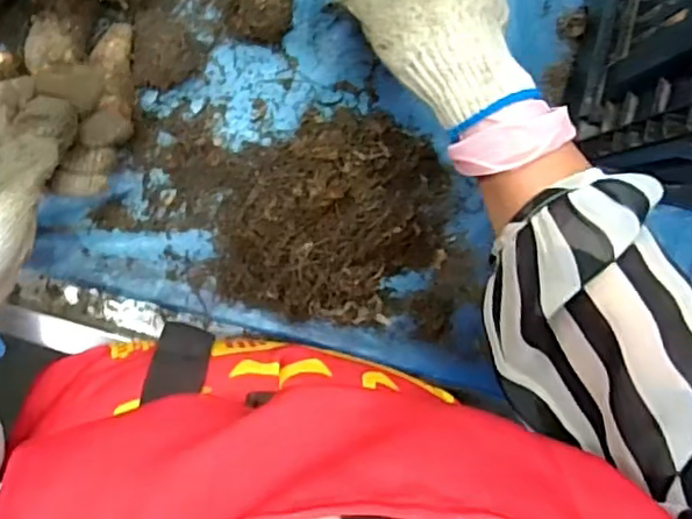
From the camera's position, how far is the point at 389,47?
35.2cm

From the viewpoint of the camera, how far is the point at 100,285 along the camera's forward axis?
17.43 inches

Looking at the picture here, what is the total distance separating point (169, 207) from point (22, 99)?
141 mm

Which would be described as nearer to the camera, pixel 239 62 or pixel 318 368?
pixel 318 368

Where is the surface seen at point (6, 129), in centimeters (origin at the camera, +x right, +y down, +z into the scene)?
(-18.2, -6.9, 32.2)

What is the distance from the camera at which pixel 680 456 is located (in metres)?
0.306

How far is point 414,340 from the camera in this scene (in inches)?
19.56

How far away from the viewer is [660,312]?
1.091 feet

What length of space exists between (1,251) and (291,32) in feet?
0.844

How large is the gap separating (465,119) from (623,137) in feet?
0.356

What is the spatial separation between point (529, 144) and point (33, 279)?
12.94 inches

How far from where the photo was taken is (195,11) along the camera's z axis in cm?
44.5

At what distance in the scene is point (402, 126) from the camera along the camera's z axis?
1.573 feet

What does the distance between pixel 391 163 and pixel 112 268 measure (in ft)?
0.684

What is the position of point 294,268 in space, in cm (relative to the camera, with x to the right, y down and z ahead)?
(-3.7, 0.4, 44.7)

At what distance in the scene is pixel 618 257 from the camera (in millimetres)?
334

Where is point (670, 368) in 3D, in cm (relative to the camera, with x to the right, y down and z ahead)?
(13.5, 4.2, 32.0)

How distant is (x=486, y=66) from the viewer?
1.115ft

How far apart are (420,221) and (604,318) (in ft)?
0.544
